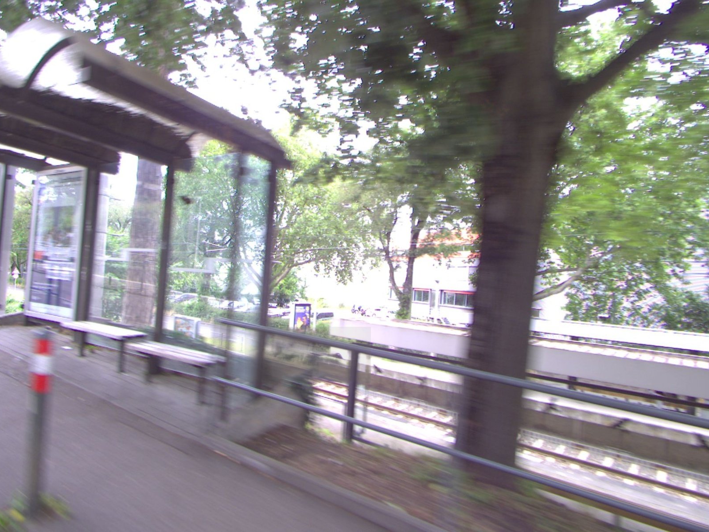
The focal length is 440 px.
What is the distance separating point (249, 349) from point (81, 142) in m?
24.4

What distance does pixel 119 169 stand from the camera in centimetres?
575

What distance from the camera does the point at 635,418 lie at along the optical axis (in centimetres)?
1406

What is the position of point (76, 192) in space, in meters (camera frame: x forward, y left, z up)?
(5.73, 3.68, 0.93)

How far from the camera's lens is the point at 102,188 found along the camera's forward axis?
18.0 ft

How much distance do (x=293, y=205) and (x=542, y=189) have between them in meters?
34.5

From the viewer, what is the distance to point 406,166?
277 centimetres

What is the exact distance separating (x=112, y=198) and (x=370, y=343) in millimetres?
13772

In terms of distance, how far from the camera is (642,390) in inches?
263

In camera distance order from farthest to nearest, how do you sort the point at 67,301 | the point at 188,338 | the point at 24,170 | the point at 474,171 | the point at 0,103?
the point at 188,338 > the point at 24,170 > the point at 67,301 > the point at 0,103 > the point at 474,171

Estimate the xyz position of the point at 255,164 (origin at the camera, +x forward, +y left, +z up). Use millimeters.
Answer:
(3958, 895, 878)

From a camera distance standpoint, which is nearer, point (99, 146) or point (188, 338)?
point (99, 146)

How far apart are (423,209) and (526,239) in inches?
185

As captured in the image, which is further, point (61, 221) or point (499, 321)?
point (61, 221)

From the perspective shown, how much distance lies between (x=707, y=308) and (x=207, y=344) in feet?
102

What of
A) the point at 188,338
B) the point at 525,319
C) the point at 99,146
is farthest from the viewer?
the point at 188,338

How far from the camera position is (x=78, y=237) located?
5.52 meters

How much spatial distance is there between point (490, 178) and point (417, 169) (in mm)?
683

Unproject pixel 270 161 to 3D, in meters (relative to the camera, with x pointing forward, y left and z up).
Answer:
(3.94, 0.76, 0.90)

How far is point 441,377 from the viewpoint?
60.4 feet

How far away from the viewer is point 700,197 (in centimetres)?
598

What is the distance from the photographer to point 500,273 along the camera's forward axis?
10.5ft
